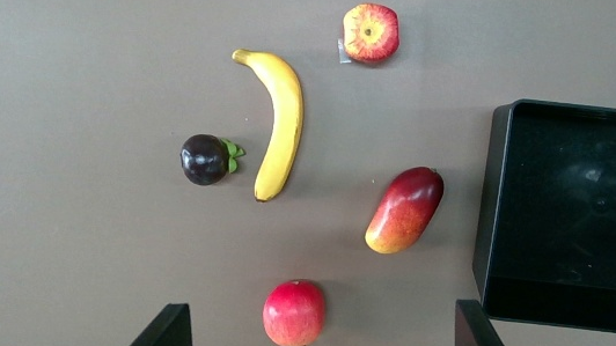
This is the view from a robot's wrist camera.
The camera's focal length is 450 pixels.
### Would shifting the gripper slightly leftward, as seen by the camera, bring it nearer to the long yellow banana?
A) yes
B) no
A

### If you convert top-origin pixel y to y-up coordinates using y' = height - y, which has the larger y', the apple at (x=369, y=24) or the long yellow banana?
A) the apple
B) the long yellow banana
A

